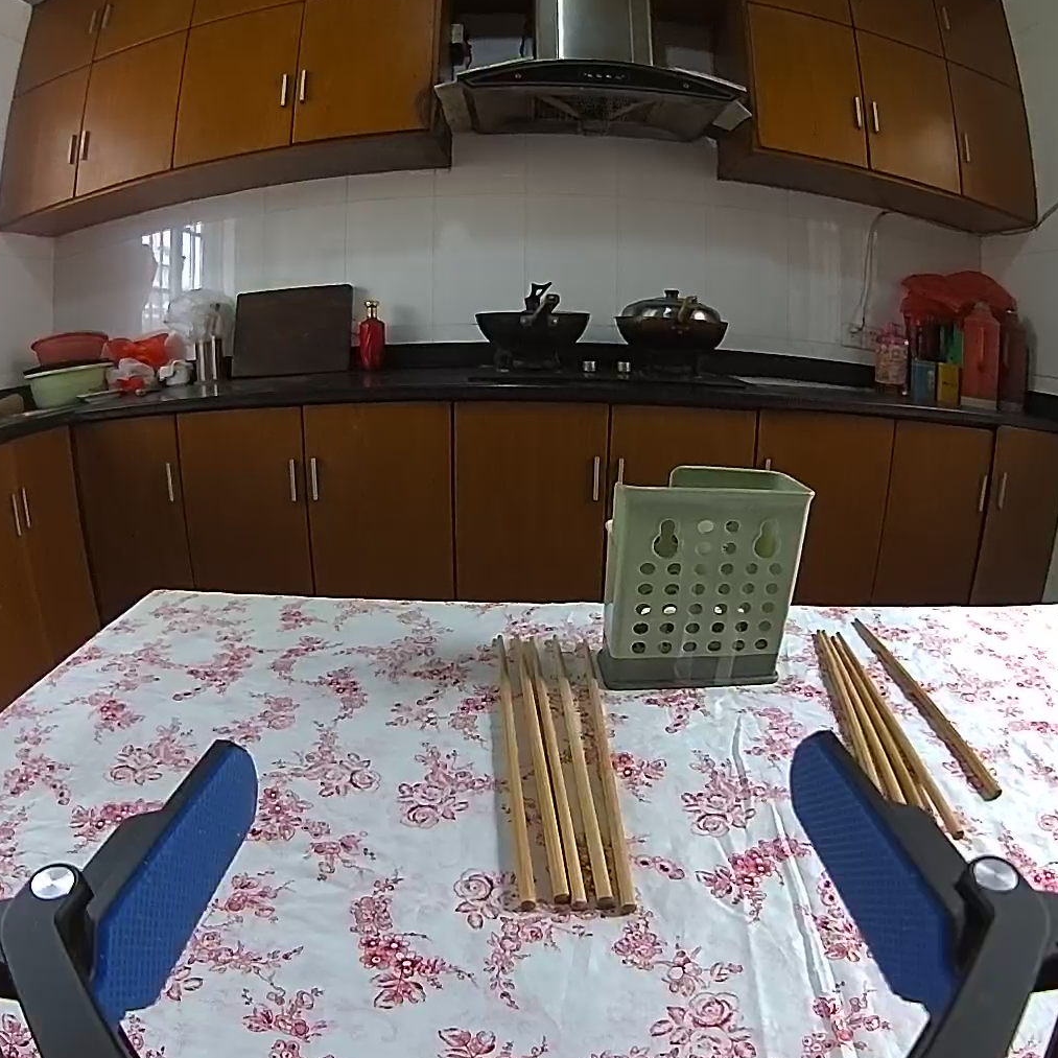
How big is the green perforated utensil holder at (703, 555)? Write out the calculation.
Real size ≈ 15.4 cm
Edges: (697, 685), (714, 468)
Size in the image = √((714 - 697)² + (685 - 468)²) = 218 px
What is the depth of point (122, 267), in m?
1.91
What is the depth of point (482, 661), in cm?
46.6
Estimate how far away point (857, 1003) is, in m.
0.18
